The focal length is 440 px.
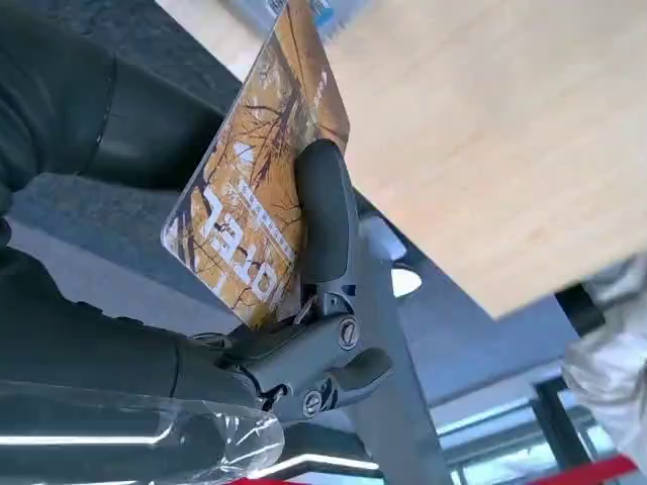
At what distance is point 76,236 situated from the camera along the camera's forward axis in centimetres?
135.3

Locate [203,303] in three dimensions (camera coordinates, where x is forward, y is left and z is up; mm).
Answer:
(1770, 488, -249)

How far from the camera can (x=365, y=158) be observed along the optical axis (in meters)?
0.326

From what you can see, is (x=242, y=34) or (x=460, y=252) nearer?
(x=242, y=34)

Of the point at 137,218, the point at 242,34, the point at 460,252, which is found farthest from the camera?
the point at 137,218

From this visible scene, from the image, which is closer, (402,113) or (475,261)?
(402,113)

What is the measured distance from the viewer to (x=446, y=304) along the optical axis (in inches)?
81.50

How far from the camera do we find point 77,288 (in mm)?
1535

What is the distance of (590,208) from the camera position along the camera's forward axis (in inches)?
16.92

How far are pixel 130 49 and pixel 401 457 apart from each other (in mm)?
1158

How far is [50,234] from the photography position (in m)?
1.321

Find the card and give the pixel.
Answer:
[255, 192]

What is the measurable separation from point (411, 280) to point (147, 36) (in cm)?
132.9

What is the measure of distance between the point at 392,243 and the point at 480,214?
1247mm

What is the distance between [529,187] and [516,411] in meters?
3.249

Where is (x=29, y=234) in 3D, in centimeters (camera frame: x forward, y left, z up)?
(130.3, 89.3, 2.3)

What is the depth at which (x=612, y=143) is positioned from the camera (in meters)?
0.366

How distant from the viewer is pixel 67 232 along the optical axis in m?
1.330
